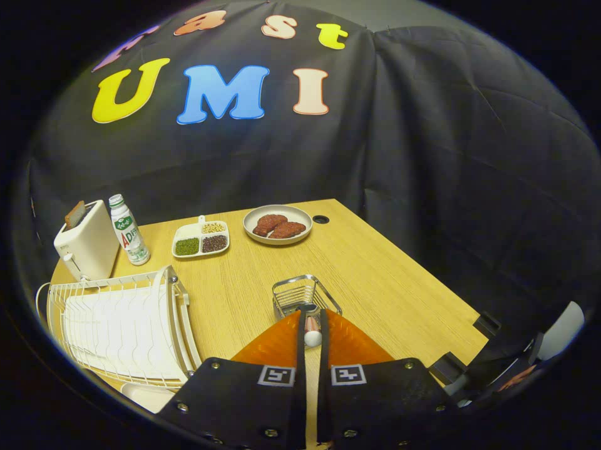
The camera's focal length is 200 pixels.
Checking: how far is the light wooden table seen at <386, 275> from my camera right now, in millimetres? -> 415 millimetres.
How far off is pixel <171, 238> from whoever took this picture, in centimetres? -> 50.9 centimetres.
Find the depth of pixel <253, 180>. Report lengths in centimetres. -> 82.3 centimetres.
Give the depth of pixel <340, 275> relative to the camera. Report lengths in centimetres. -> 42.4 centimetres.
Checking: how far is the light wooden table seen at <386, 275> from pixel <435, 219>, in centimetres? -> 53.1 centimetres.
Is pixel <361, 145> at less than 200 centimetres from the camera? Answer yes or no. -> Yes.
